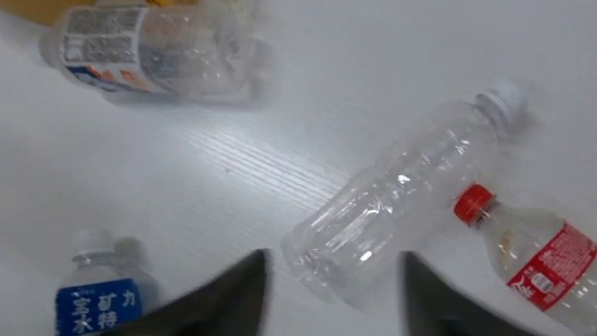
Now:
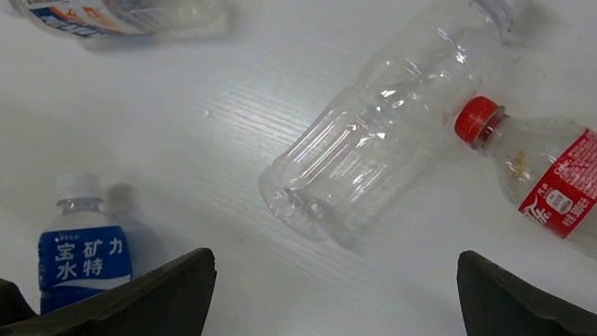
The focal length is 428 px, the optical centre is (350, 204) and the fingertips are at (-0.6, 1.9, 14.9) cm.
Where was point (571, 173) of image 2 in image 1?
[553, 260]
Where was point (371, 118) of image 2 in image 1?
[388, 200]
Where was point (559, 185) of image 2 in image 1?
[543, 269]
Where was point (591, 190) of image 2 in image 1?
[568, 276]
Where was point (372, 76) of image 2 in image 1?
[390, 163]
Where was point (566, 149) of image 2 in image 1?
[549, 240]
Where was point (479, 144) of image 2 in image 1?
[473, 224]
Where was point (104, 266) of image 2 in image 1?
[118, 319]
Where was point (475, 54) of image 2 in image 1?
[474, 148]
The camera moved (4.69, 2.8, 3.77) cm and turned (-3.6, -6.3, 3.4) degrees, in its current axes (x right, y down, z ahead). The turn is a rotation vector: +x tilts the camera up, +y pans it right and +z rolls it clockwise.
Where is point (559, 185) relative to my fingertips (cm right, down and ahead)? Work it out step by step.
In image 1: (543, 269)
Lens distortion: small
Corrected for the turn = (543, 269) rotated by (3.6, 6.3, -3.4) degrees = (604, 231)
Disparity in y = 231 - 185 = 46 px
Pixels from centre = 231 - 204 = 27 px
Depth = (focal length * move down - pixels from centre * move ahead) / disparity = (428 * 2.8 - 27 * 3.77) / 46 = (1198.4 - 101.79) / 46 = 1096.61 / 46 = 23.8 cm
Right of the camera = (x - centre x) * depth / focal length = (559 - 350) * 23.8 / 428 = 11.6 cm
Down from the camera = (y - centre y) * depth / focal length = (185 - 204) * 23.8 / 428 = -1.1 cm
Offset = (right, down, depth) - fingertips = (11.6, -1.1, 23.8) - (-0.6, 1.9, 14.9) = (12.2, -3.0, 8.9) cm
Between the fingers? no
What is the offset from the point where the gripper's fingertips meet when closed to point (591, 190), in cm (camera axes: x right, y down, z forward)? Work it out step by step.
In image 1: (568, 276)
Lens distortion: small
Corrected for the turn = (568, 276) rotated by (3.6, 6.3, -3.4) degrees = (632, 237)
Disparity in y = 237 - 190 = 47 px
Pixels from centre = 237 - 204 = 33 px
Depth = (focal length * move down - pixels from centre * move ahead) / disparity = (428 * 2.8 - 33 * 3.77) / 47 = (1198.4 - 124.41) / 47 = 1073.99 / 47 = 22.9 cm
Right of the camera ~ 13.0 cm
Down from the camera ~ -0.7 cm
Offset = (right, down, depth) - fingertips = (13.0, -0.7, 22.9) - (-0.6, 1.9, 14.9) = (13.6, -2.6, 8.0) cm
Between the fingers? no
